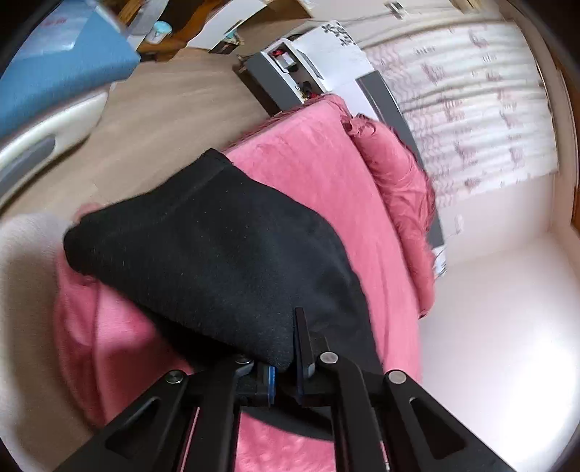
Between pixel x=443, y=253 and pixel x=357, y=226, the greater distance from the camera belongs to pixel x=443, y=253.
Pixel x=460, y=316 lies at a distance from pixel x=424, y=351 of about 0.6m.
The depth of pixel x=424, y=351 is 1.8m.
